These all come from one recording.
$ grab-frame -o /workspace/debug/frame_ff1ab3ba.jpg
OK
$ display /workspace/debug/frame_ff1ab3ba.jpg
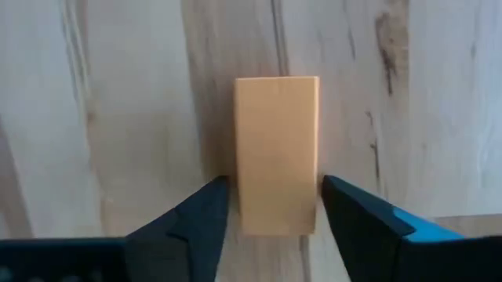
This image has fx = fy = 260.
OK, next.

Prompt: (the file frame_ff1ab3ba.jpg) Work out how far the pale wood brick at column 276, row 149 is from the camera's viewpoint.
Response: 9.4 cm

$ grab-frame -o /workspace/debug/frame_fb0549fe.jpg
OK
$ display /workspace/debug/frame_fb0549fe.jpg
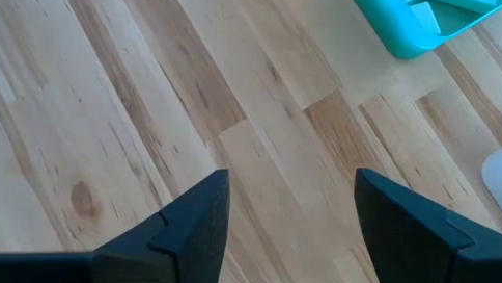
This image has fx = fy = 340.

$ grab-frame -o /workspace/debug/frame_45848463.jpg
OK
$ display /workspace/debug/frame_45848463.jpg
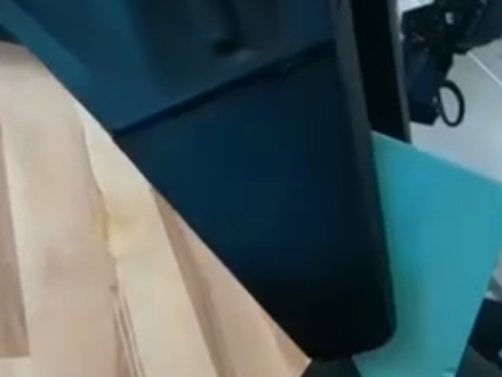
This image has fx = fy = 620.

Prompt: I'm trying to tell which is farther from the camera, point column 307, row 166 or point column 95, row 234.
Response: Point column 95, row 234

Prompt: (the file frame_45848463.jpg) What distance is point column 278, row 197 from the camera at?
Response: 7.1 cm

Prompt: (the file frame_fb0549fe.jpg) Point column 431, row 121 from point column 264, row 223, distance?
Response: 17.0 cm

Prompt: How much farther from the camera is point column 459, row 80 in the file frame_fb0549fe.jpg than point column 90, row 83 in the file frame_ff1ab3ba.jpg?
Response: 18.6 cm

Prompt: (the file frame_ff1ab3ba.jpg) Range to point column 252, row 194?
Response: 9.8 cm

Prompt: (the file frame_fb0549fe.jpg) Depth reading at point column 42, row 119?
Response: 29.3 cm

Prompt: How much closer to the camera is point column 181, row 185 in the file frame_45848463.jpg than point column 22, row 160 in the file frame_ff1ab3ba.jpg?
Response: 4.5 cm

